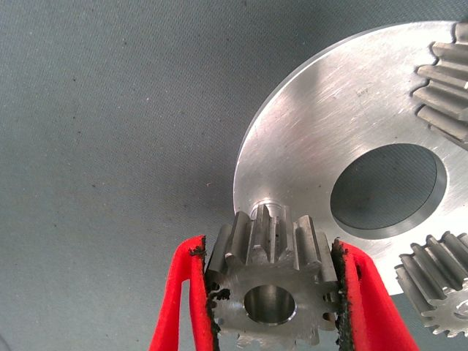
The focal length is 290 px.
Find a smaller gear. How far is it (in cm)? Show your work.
Location: (270, 293)
Endpoints: (205, 277), (336, 277)
Size in the image = 336 - 205 = 131 px
Actual size: about 3.6 cm
Depth = focal length * actual size / size in the image = 290 * 3.6 / 131 = 8.0 cm
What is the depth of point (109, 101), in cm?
11.5
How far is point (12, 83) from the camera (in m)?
0.112
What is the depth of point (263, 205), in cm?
9.9
